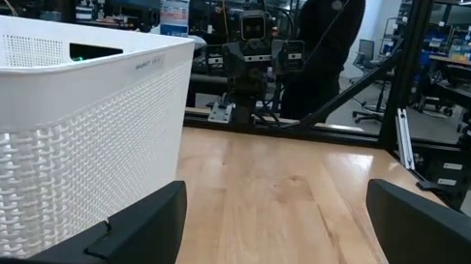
- the white bin at (56, 128) approach-axis distance ahead of gripper: 32 millimeters
- in-plane offset from the tool axis to the white bin at (56, 128): 93 millimeters left; 12 millimeters up
